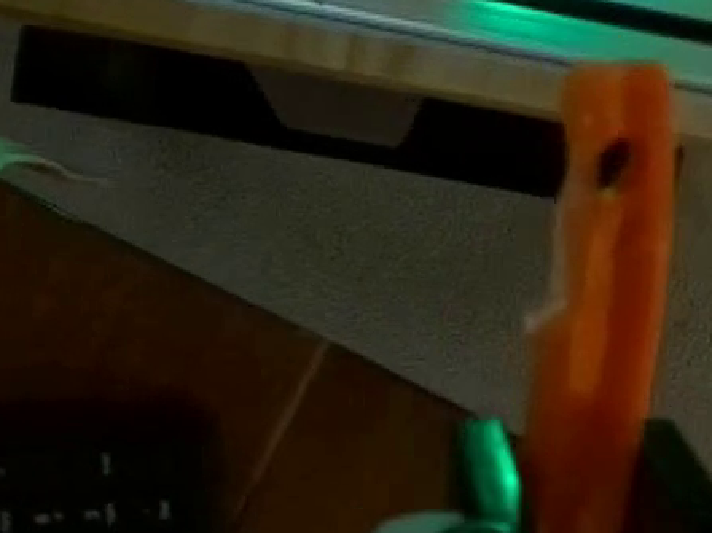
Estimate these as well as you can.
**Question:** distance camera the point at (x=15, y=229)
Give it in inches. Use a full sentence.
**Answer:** The range from the camera to the point at (x=15, y=229) is 18 inches.

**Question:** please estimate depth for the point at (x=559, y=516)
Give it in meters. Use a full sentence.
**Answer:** From where the picture was taken, the point at (x=559, y=516) is about 0.16 meters away.

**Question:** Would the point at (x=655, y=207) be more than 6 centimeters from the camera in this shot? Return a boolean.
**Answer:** true

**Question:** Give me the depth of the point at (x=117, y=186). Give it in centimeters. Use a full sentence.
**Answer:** The point at (x=117, y=186) is at a depth of 121 centimeters.

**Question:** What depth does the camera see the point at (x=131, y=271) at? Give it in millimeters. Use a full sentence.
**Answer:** The depth of the point at (x=131, y=271) is 448 millimeters.

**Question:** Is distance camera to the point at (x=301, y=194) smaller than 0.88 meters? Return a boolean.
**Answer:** false

